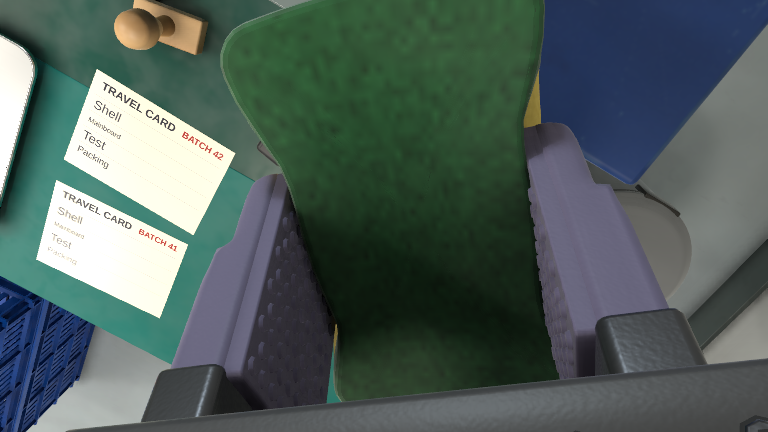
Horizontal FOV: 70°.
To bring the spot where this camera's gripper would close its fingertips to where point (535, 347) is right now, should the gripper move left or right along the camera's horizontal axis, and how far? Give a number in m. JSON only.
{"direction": "right", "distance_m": 0.026}

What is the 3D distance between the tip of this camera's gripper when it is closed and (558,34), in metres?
0.087

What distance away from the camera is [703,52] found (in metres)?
0.173

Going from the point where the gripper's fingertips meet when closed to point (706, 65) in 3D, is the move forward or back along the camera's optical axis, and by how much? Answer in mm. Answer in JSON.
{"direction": "forward", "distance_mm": 43}

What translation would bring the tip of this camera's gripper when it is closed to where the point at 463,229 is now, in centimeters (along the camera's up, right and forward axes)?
(-0.4, 0.8, -1.6)

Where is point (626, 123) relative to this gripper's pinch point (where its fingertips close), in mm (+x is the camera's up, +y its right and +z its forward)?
(30, 73, 53)

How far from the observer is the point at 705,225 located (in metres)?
1.265

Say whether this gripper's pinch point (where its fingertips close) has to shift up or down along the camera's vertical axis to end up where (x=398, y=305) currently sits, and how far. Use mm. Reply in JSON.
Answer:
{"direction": "down", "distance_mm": 21}

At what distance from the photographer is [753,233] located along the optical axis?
125.9 centimetres

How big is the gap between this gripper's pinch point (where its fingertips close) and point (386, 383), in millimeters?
43

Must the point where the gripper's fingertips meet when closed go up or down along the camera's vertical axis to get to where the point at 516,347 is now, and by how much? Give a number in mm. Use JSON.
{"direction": "down", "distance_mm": 31}

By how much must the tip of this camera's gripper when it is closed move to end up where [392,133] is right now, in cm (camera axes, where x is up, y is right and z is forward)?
(1.6, -0.7, -2.2)

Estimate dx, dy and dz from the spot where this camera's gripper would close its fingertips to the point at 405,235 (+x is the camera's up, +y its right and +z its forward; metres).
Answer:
(-0.005, -0.004, -0.013)

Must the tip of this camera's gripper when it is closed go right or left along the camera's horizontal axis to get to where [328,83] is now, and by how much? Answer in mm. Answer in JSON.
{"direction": "left", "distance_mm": 19}

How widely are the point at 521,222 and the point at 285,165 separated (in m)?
0.049

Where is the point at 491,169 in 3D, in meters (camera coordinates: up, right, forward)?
(0.009, 0.021, 0.107)

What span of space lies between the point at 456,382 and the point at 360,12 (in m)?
0.087

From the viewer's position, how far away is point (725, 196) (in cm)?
123.4

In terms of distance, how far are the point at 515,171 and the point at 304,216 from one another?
4.4cm

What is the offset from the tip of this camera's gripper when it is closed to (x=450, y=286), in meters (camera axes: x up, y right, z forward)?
(-0.017, 0.007, -0.009)
